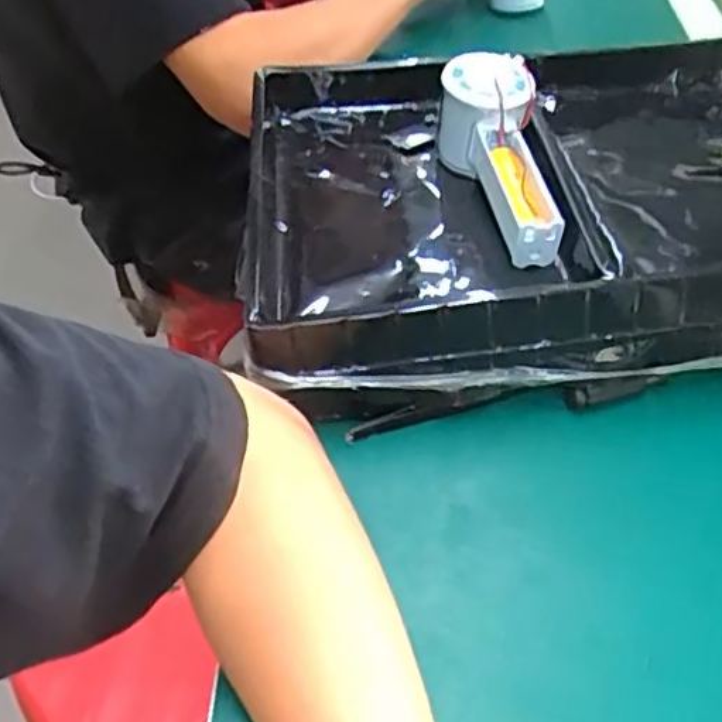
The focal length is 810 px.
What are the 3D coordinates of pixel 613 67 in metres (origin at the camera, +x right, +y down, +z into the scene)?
(0.197, -0.228, 0.620)

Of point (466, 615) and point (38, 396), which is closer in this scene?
point (38, 396)

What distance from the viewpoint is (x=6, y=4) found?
730 millimetres

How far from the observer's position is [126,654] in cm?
64.3

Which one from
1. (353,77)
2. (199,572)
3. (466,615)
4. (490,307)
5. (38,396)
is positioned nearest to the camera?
(38,396)

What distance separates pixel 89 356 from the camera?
306 mm

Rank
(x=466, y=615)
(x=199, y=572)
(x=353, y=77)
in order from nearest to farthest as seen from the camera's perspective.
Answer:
(x=199, y=572)
(x=466, y=615)
(x=353, y=77)

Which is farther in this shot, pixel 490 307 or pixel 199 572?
pixel 490 307

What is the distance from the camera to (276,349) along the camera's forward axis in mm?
406

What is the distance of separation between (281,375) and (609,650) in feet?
0.665

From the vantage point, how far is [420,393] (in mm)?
422

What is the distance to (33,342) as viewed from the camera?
11.14 inches

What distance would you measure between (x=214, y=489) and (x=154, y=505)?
0.073 ft

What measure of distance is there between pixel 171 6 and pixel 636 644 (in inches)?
21.77

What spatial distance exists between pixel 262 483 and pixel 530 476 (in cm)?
14.7

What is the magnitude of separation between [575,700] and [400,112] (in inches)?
16.59

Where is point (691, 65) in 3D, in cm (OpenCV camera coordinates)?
(24.8, -22.1, 59.5)

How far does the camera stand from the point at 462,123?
1.667 feet

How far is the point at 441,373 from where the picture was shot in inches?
16.35

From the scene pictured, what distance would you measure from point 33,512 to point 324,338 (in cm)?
16.9

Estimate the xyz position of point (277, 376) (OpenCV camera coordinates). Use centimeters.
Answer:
(-4.1, 0.8, 41.2)

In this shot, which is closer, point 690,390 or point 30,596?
point 30,596

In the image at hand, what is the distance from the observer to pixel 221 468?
1.039ft
